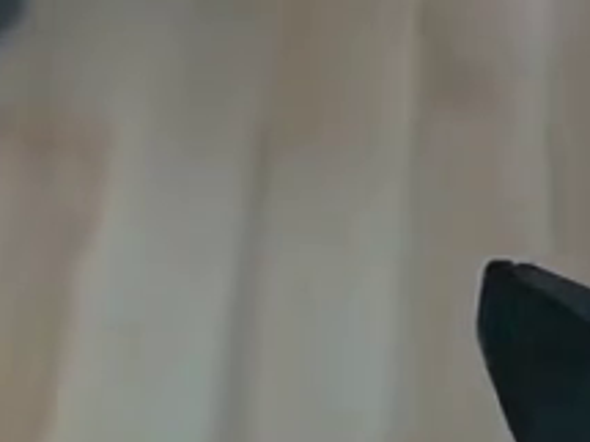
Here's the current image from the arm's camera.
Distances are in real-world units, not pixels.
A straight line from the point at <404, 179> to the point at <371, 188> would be 1.1 cm long.
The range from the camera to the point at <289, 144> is 28.2 cm.
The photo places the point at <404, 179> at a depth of 28.5 cm.
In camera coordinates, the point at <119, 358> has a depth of 24.8 cm.
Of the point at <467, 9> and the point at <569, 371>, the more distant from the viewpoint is the point at <467, 9>.
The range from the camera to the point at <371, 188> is 28.2 cm.
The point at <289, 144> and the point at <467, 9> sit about 8.3 cm from each other.
